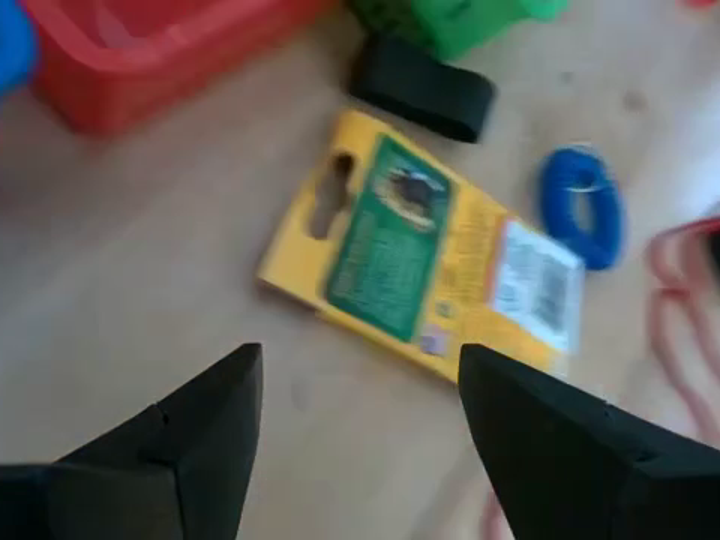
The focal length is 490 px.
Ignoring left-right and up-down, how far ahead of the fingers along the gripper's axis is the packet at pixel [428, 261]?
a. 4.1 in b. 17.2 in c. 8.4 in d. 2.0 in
d.

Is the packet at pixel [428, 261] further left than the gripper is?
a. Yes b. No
b.

